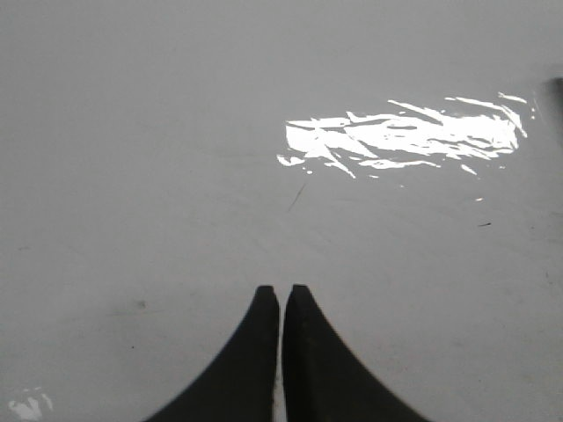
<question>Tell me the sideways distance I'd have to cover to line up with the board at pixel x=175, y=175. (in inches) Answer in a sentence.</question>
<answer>The left/right displacement of the board at pixel x=175, y=175 relative to the tool tip is 2in to the left.</answer>
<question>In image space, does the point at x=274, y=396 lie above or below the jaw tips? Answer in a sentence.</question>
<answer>In the image, the point at x=274, y=396 is below the jaw tips.</answer>
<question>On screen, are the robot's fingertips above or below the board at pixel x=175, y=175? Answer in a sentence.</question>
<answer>In the picture, the robot's fingertips are below the board at pixel x=175, y=175.</answer>
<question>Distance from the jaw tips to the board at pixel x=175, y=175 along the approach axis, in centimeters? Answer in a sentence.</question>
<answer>Along the gripper's pointing direction, the board at pixel x=175, y=175 lies ahead of the fingertips by 10cm.</answer>
